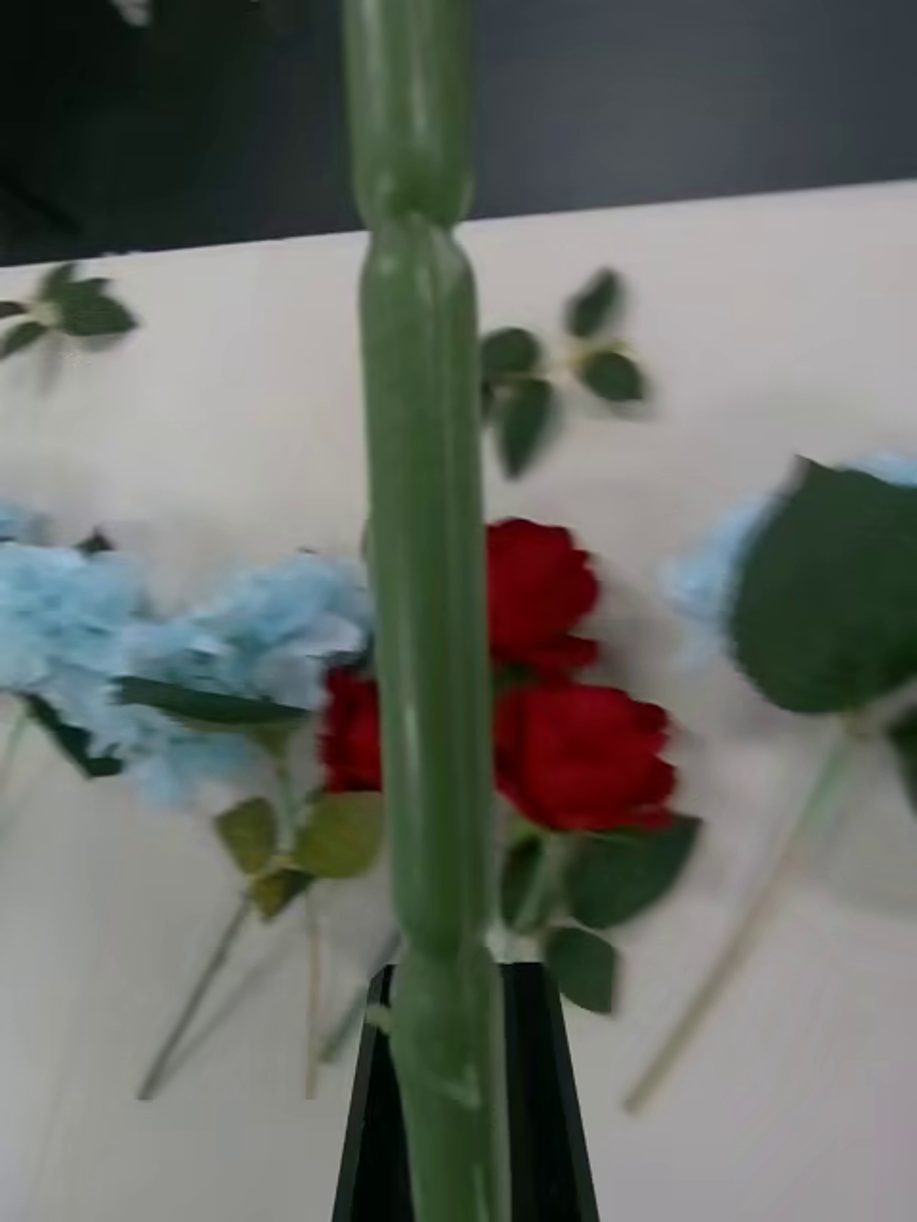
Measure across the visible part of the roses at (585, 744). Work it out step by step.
Real size ≈ 6.1 cm
Edges: (585, 684), (585, 831)
Apparent size = 831 - 684 = 147 px
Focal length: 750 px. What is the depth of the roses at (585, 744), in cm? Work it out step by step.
Depth = focal length * real size / apparent size = 750 * 6.1 / 147 = 31.1 cm
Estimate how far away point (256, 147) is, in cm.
167.3
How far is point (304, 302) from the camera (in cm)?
51.3
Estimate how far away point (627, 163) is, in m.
1.294
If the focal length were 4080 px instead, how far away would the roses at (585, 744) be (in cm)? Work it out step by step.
Depth = focal length * real size / apparent size = 4080 * 6.1 / 147 = 169.3 cm
